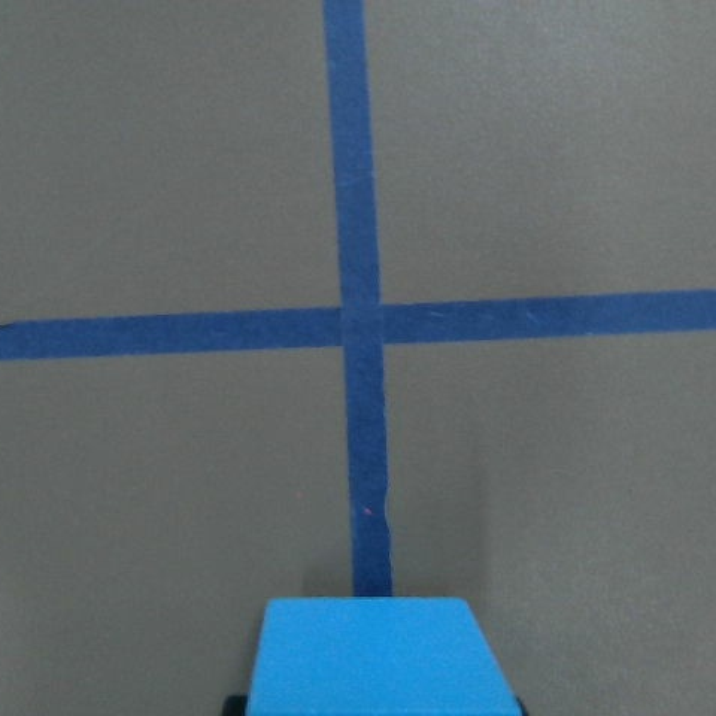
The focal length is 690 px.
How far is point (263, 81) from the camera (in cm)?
17.4
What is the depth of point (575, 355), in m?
0.171
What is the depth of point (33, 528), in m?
0.181
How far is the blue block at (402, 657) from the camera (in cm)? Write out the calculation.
True size ≈ 4.7 cm
Edges: (258, 657), (492, 657)
Size in pixels = 492 − 258 = 234 px
Distance = focal length × true size / size in pixels = 690 × 4.7 / 234 = 13.9 cm
